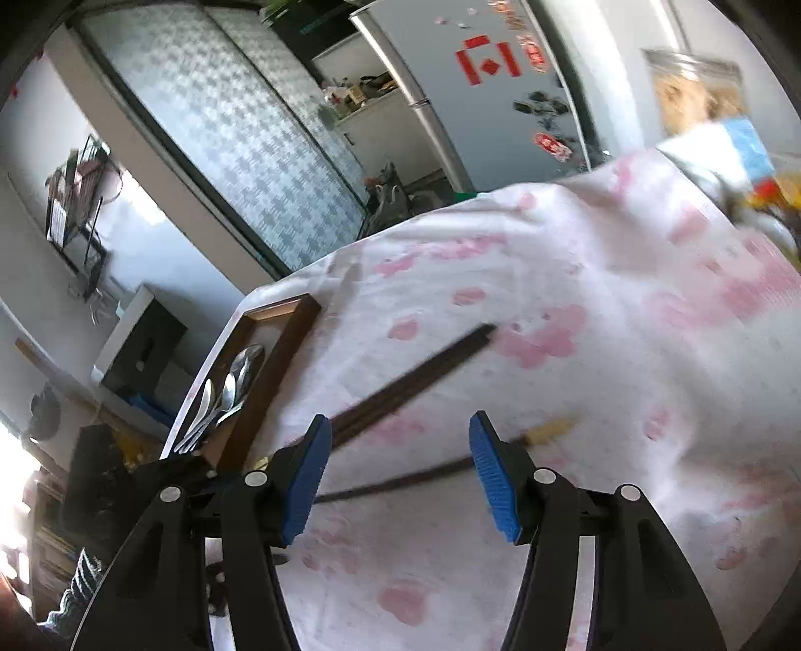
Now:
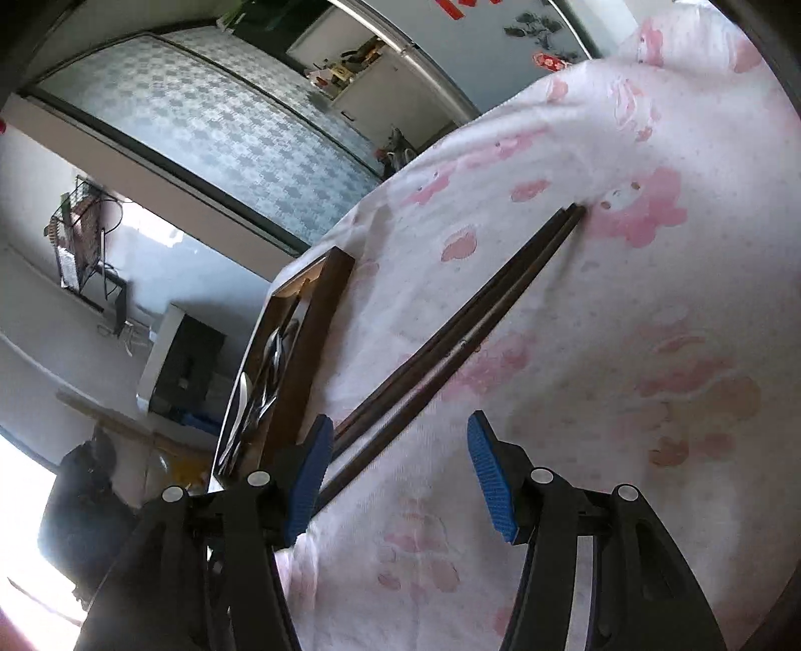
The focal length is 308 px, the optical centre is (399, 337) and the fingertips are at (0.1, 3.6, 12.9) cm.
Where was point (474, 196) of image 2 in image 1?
[428, 287]
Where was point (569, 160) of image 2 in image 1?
[508, 278]
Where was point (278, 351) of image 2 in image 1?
[244, 370]
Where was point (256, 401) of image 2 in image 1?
[218, 407]
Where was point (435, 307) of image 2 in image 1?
[374, 373]
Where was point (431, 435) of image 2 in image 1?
[354, 467]
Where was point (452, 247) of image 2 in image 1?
[398, 327]
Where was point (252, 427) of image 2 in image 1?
[210, 429]
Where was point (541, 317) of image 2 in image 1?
[442, 402]
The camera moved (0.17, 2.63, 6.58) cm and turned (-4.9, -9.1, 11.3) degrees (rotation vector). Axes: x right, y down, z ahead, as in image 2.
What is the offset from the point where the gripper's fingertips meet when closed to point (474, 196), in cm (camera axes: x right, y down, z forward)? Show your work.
In image 1: (428, 287)
Lens distortion: too large to triangulate
Estimated depth: about 21.2 cm
Right of the camera: about 5.8 cm
Down from the camera: about -10.7 cm
Offset = (right, down, depth) - fingertips = (5.8, -10.7, 21.2) - (0.1, 3.6, 12.9) = (5.7, -14.3, 8.3) cm
If I closed now, would that point be between the fingertips? no
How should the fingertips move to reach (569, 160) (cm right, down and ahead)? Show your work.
In image 1: (508, 278)
Lens distortion: too large to triangulate
Estimated depth: about 15.3 cm
Right of the camera: about 11.1 cm
Down from the camera: about -11.5 cm
Offset = (right, down, depth) - fingertips = (11.1, -11.5, 15.3) - (0.1, 3.6, 12.9) = (11.0, -15.1, 2.4) cm
If I closed now, would that point be between the fingertips? no
